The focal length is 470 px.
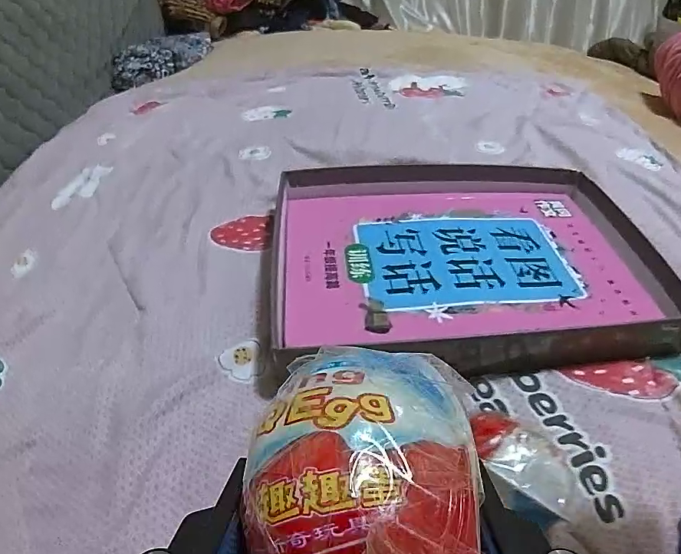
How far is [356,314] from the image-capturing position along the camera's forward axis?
0.321 metres

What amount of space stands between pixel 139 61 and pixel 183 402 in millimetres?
1103

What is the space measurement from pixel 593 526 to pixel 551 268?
0.226 meters

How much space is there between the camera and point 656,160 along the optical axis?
563 millimetres

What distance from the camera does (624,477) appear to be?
204mm

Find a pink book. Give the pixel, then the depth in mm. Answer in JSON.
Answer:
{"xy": [449, 268], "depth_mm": 359}

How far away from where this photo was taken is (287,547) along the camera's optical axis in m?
0.072

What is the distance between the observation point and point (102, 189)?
0.488m

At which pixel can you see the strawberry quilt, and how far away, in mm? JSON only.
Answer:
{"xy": [66, 321], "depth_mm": 315}

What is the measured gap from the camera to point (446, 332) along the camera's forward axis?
305mm

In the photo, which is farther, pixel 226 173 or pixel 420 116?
pixel 420 116

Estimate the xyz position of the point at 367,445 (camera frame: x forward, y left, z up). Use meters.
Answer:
(0.081, -0.005, -0.030)

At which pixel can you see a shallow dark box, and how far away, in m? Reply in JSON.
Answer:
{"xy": [634, 240], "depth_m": 0.364}

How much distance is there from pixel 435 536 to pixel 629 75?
1582 mm

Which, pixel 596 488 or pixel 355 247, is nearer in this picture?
pixel 596 488

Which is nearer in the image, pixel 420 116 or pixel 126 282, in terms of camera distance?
pixel 126 282

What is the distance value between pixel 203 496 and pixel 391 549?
0.169m

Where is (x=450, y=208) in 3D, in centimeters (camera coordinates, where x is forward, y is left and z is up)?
(43.2, -10.1, 6.5)

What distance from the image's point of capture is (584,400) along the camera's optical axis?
25.4 centimetres

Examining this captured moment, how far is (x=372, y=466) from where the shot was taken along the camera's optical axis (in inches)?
3.06
